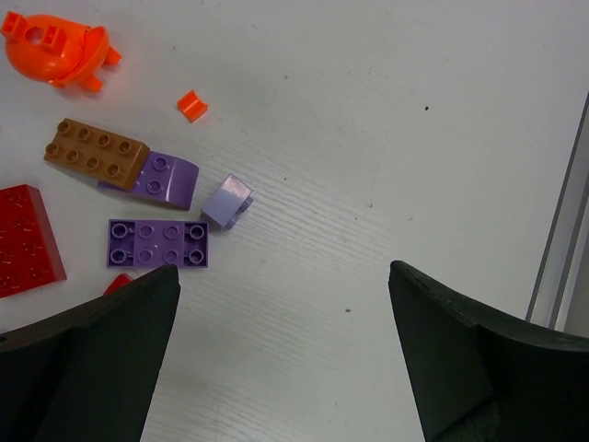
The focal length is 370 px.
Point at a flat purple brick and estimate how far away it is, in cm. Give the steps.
Position in the image: (158, 243)
Endpoints: (108, 243), (207, 245)
Apparent size = sqrt((207 - 108)^2 + (245 - 243)^2) = 99 px
True size: about 6.3 cm
Distance = focal length * true size / apparent size = 370 * 6.3 / 99 = 23.5 cm
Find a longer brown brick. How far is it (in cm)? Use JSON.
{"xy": [96, 148], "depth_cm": 23.2}
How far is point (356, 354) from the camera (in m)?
0.284
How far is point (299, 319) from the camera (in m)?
0.276
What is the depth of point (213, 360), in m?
0.258
